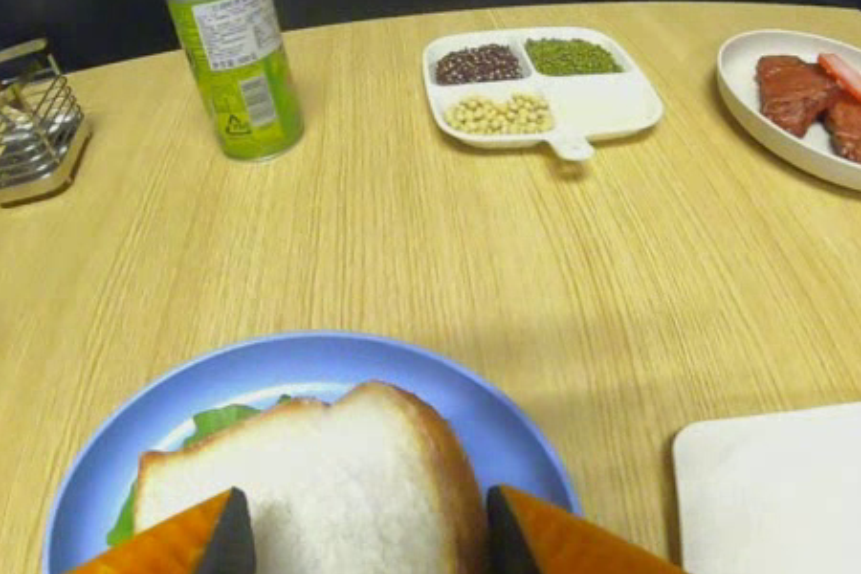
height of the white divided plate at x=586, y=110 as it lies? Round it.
Its top is 2cm up.
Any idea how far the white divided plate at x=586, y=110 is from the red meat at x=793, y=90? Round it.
Around 17cm.
